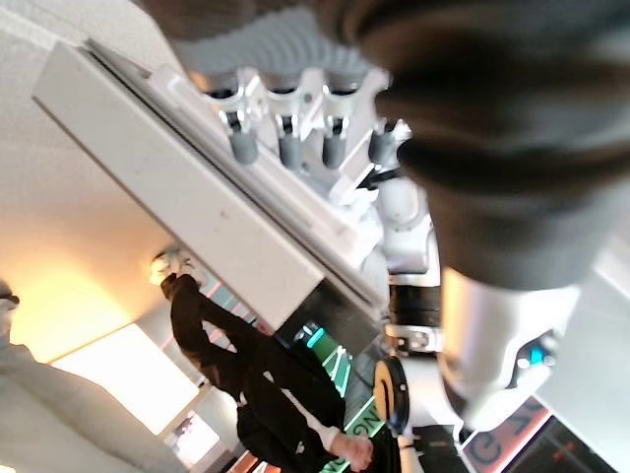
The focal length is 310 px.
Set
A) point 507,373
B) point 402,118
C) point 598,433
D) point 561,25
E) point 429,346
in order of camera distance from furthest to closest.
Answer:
1. point 598,433
2. point 429,346
3. point 507,373
4. point 402,118
5. point 561,25

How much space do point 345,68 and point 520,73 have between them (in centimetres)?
5.0

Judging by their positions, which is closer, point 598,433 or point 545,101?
point 545,101

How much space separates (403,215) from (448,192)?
0.29 meters

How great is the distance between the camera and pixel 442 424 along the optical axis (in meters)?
0.33

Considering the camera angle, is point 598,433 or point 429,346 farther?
point 598,433

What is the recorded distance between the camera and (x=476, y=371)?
0.10 meters

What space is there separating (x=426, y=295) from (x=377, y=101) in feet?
1.02

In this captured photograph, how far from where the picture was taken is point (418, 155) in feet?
0.22

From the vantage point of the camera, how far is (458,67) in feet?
0.16

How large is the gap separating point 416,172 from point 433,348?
12.39 inches

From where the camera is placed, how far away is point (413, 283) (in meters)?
0.35

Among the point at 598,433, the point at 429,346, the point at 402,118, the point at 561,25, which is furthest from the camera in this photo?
the point at 598,433

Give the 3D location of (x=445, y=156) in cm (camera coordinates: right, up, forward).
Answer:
(2.5, 2.0, 6.2)

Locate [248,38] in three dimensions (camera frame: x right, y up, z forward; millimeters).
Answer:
(-18, 51, 74)

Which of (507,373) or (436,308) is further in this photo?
(436,308)

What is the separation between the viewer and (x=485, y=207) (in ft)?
0.20

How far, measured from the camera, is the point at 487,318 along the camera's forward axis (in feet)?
0.27

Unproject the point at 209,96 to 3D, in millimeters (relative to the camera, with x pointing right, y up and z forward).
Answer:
(-40, 56, 110)

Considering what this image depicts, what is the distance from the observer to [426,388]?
0.32 m

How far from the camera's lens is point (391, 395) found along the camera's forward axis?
332mm

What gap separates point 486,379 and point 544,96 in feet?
0.29

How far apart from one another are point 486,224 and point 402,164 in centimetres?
2.3
